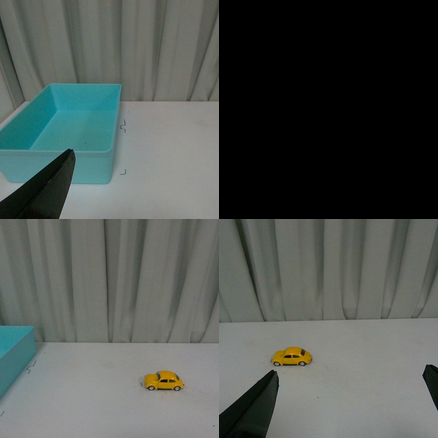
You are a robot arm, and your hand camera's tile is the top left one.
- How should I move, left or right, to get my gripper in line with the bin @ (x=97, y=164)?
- Easy: left.
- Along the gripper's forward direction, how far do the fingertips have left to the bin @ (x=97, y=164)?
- Something like 165 mm.
